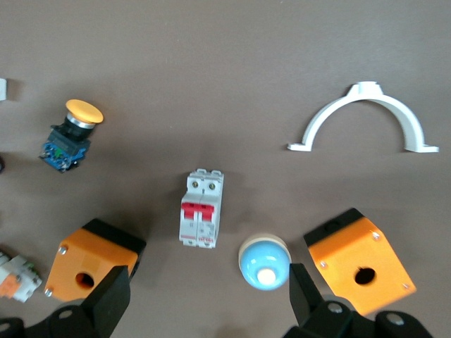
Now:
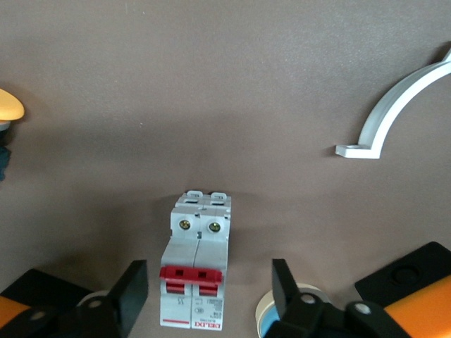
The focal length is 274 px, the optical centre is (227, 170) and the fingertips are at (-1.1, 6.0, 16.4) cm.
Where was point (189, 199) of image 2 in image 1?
[198, 173]
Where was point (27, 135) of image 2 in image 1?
[102, 133]
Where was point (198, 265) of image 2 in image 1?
[202, 203]
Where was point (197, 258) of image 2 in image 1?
[201, 200]
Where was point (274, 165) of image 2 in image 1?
[250, 154]
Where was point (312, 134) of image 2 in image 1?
[274, 136]
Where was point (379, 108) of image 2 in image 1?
[312, 121]
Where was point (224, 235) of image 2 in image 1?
[217, 192]
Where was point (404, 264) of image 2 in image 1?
[332, 221]
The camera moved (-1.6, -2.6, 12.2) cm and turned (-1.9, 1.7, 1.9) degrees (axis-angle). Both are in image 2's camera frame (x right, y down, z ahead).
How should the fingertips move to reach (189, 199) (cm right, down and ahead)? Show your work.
Same point in image 1: (198, 173)
Lens distortion: small
With the camera's turn undone = (198, 173) rotated by (1.9, -1.7, -1.9) degrees = (190, 165)
Disparity in y = 165 - 199 = -34 px
Pixels from centre = 165 - 170 = -5 px
Depth = (focal length * move down - pixels from centre * move ahead) / disparity = (274 * (-2.6) - (-5) * 12.2) / (-34) = (-712.4 - (-61)) / (-34) = -651.4 / (-34) = 19.2 cm
Right of the camera = (x - centre x) * depth / focal length = (189 - 227) * 19.2 / 274 = -2.7 cm
Down from the camera = (y - centre y) * depth / focal length = (199 - 170) * 19.2 / 274 = 2.0 cm
From the fingertips = (right, down, depth) - fingertips = (-2.7, 2.0, 19.2) - (-1.1, 6.0, 16.4) = (-1.6, -4.0, 2.8) cm
Between the fingers? no
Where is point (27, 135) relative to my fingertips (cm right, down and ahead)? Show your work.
Same point in image 1: (102, 133)
Lens distortion: small
With the camera's turn undone = (102, 133) rotated by (1.9, -1.7, -1.9) degrees = (90, 127)
Disparity in x = 90 - 27 = 63 px
Pixels from centre = 90 - 227 = -137 px
Depth = (focal length * move right - pixels from centre * move ahead) / disparity = (274 * (-1.6) - (-137) * 12.2) / 63 = (-438.4 - (-1671.4)) / 63 = 1233 / 63 = 19.6 cm
Right of the camera ~ -14.5 cm
Down from the camera ~ -2.5 cm
From the fingertips = (right, down, depth) - fingertips = (-14.5, -2.5, 19.6) - (-1.1, 6.0, 16.4) = (-13.4, -8.5, 3.2) cm
Between the fingers? no
